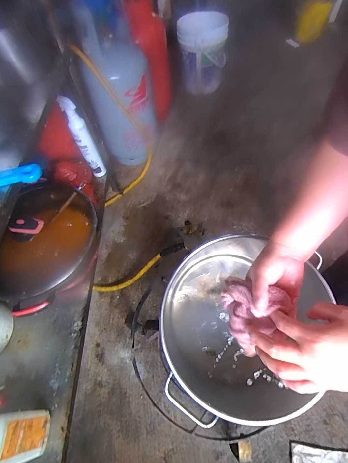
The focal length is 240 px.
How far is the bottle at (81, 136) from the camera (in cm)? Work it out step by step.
Edges: (63, 96), (101, 177)
Real size ≈ 34.5 cm
Apparent size = √((101 - 63)² + (177 - 96)²) = 89 px
Depth = focal length × real size / apparent size = 240 × 34.5 / 89 = 93.0 cm
